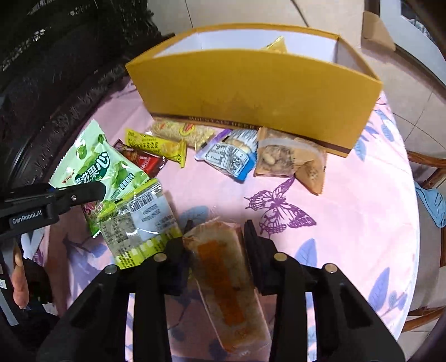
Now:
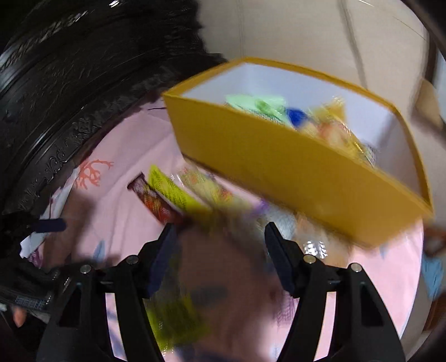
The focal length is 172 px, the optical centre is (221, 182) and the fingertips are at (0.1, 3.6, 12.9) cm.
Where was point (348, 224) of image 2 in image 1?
[311, 128]
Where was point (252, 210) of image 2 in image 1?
[216, 134]
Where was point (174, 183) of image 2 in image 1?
[147, 134]
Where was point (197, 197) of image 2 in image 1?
[167, 137]
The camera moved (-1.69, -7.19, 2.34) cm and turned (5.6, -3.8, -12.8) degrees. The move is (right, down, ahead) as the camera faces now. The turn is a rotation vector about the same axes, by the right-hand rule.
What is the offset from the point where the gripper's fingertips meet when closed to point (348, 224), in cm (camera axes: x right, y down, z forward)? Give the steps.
In image 1: (311, 128)
Lens distortion: too large to triangulate
Estimated depth ≈ 14.4 cm
Right of the camera ≈ 13.6 cm
Down from the camera ≈ 4.6 cm
Offset = (right, down, depth) - fingertips = (13.6, 4.6, 14.4) - (0.1, 3.6, 12.9) = (13.5, 1.0, 1.5) cm
Between the fingers? no
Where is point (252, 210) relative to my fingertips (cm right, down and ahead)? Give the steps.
In image 1: (216, 134)
Lens distortion: small
Corrected for the turn = (216, 134) rotated by (-5.6, 3.8, 12.8) degrees = (236, 153)
Parallax in y = 153 - 210 = -57 px
Pixels from centre = 153 - 182 = -29 px
Depth = (focal length × move down - pixels from centre × move ahead) / parallax = (172 × (-7.19) - (-29) × 2.34) / (-57) = (-1236.68 - (-67.86)) / (-57) = -1168.82 / (-57) = 20.5 cm
Right of the camera = (x - centre x) × depth / focal length = (252 - 221) × 20.5 / 172 = 3.7 cm
Down from the camera = (y - centre y) × depth / focal length = (210 - 182) × 20.5 / 172 = 3.3 cm
Offset = (right, down, depth) - fingertips = (3.7, 3.3, 20.5) - (0.1, 3.6, 12.9) = (3.6, -0.3, 7.6) cm
Between the fingers? no
